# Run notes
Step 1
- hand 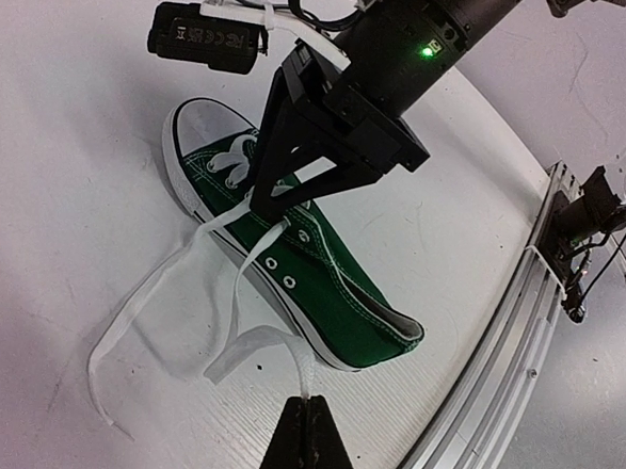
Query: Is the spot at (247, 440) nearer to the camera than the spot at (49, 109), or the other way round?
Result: The spot at (247, 440)
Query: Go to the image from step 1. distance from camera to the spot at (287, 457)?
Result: 6.5cm
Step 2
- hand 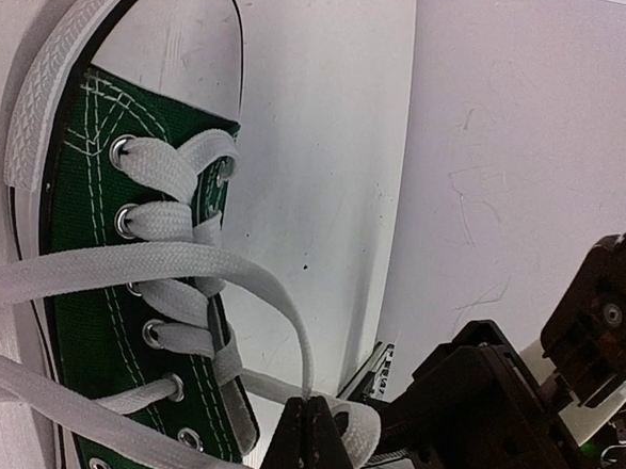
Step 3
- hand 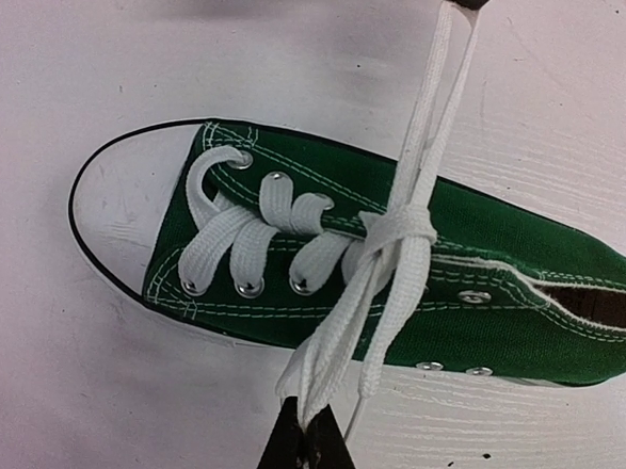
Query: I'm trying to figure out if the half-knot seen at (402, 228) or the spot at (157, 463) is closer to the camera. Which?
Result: The half-knot seen at (402, 228)
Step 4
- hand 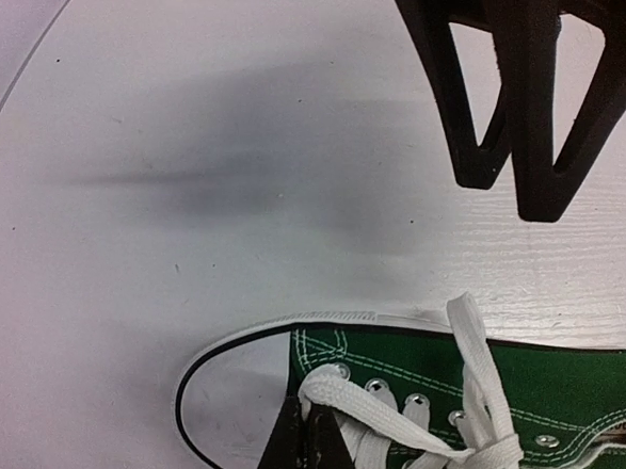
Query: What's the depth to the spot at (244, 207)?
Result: 21.3cm
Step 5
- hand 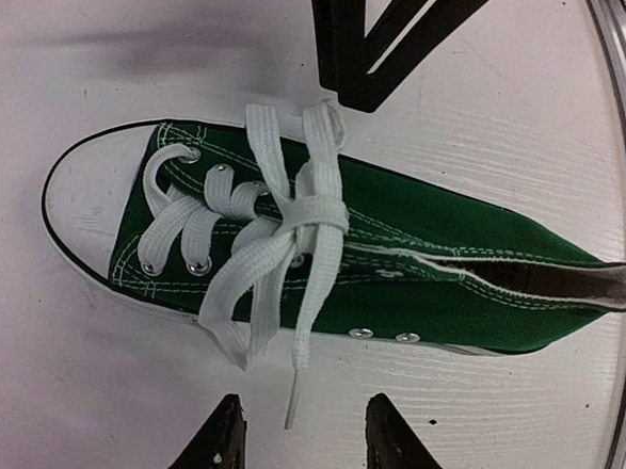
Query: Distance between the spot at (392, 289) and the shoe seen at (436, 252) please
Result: 1.9cm
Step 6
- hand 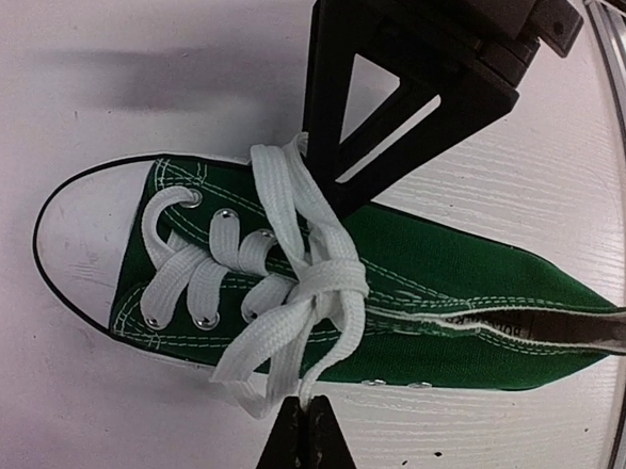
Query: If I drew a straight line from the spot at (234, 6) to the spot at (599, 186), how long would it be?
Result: 27.0cm
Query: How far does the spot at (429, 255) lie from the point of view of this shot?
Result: 13.0cm
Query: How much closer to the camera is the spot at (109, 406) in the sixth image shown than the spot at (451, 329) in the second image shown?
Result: 49.4cm
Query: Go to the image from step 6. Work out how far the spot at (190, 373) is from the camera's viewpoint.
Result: 15.4cm
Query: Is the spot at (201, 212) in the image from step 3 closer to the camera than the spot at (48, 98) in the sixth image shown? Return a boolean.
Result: True
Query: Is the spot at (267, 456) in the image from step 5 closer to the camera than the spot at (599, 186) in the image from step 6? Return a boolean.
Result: True
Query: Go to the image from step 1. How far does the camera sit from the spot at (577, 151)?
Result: 57.4cm
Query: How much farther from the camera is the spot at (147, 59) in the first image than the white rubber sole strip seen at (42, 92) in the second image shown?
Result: 25.0cm
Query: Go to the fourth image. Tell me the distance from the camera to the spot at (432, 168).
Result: 20.3cm
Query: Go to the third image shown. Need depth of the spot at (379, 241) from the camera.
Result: 8.2cm
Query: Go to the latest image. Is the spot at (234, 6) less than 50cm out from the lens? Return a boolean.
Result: True
